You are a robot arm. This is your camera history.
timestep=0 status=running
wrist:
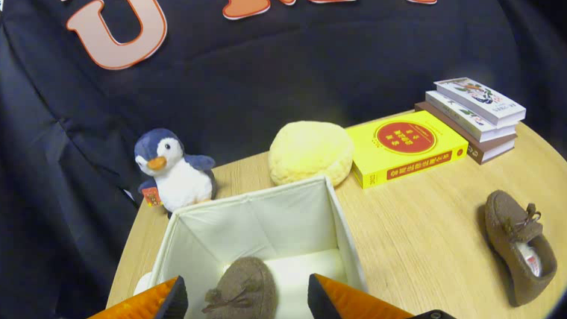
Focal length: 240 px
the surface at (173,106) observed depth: 62.3 cm
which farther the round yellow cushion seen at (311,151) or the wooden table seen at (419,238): The round yellow cushion
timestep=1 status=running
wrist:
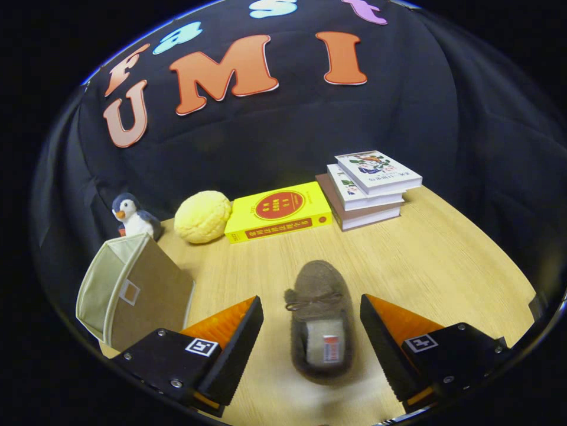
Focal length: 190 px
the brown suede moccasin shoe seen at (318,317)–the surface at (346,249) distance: 19.6 cm
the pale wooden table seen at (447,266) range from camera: 25.5 cm
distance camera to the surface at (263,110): 55.2 cm
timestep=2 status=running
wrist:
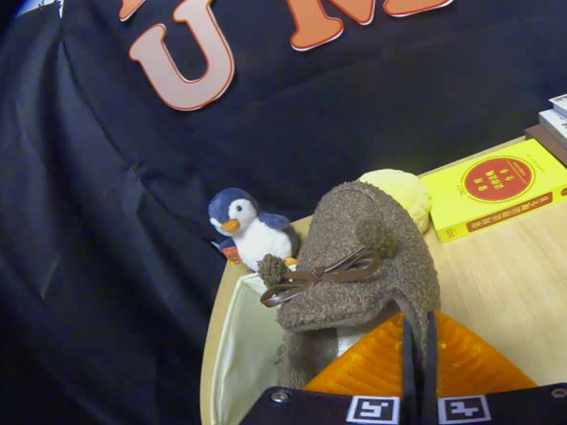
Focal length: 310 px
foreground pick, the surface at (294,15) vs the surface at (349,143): The surface at (294,15)
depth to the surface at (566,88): 44.7 cm
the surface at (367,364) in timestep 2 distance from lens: 9.7 cm
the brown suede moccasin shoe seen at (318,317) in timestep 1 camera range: 19.9 cm
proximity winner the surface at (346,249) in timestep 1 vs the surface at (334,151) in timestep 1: The surface at (346,249) in timestep 1
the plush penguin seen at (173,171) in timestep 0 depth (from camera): 44.3 cm
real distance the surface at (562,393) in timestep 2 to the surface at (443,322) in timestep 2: 7.1 cm
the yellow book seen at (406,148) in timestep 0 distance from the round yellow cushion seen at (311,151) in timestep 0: 21.0 cm
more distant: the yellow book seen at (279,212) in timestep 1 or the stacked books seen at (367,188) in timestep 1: The yellow book
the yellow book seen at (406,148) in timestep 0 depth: 45.3 cm
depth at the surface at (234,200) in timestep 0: 26.3 cm
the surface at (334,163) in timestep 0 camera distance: 41.0 cm
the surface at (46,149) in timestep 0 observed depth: 50.8 cm
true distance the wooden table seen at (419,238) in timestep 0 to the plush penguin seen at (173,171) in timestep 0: 45.7 cm
